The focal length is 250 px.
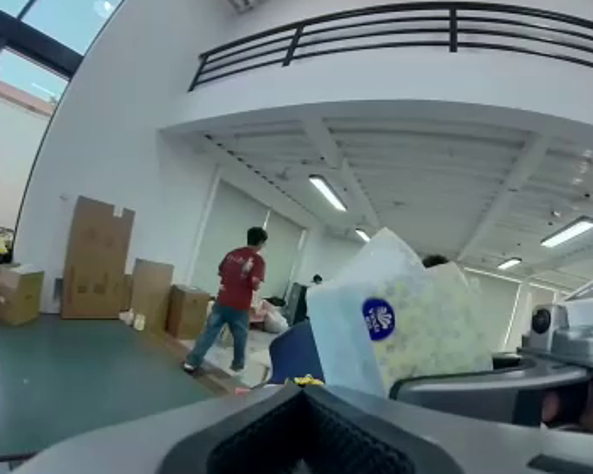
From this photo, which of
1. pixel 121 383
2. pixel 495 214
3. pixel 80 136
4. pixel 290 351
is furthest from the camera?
pixel 495 214

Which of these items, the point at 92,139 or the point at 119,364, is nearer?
the point at 119,364

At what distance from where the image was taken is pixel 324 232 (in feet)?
21.69

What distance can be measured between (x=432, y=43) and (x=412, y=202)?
2404mm

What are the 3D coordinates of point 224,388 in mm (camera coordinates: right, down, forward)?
(-692, 1431, 2132)

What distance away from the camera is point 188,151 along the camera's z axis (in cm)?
347.8

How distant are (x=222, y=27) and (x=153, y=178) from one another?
2.69m

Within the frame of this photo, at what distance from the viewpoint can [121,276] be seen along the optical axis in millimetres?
2612

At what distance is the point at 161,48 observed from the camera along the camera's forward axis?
278.4 centimetres

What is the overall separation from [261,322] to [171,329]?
7.217 feet

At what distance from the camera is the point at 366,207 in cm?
434.5

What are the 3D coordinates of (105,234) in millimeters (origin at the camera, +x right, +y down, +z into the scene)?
(-2068, -62, 2420)

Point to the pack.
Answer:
[410, 322]

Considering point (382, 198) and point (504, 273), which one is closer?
point (382, 198)

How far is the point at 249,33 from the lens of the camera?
3.12 meters

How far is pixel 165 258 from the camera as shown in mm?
3390

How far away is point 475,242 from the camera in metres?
4.15

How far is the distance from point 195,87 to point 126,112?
1.00 meters
